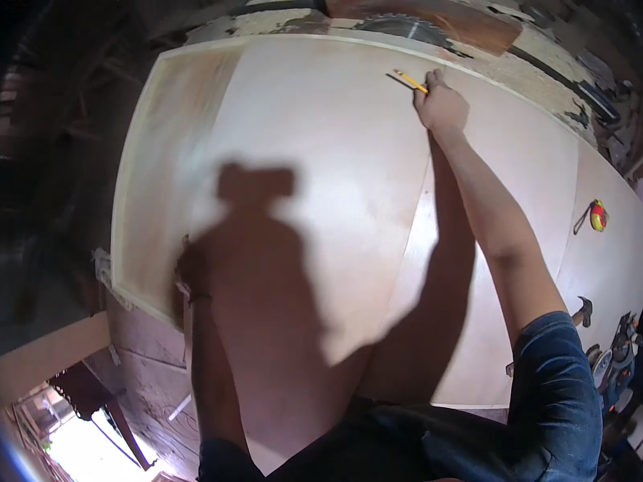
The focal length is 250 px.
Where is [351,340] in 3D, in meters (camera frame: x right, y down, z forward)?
(0.059, 0.203, 0.474)

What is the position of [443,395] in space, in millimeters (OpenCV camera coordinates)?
(292, 379, 462)

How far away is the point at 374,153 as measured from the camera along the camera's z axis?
0.44 m

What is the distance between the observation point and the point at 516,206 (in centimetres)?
26.1

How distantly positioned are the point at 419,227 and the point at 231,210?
379 mm

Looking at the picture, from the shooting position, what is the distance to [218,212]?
495 mm

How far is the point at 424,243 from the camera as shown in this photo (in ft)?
1.44

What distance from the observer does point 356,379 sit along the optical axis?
0.49 meters

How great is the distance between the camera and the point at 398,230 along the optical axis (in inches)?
17.54

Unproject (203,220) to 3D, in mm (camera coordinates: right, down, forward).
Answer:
(-262, -46, 500)

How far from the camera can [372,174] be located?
0.45 m

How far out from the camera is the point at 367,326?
0.47m

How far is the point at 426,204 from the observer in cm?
43.1
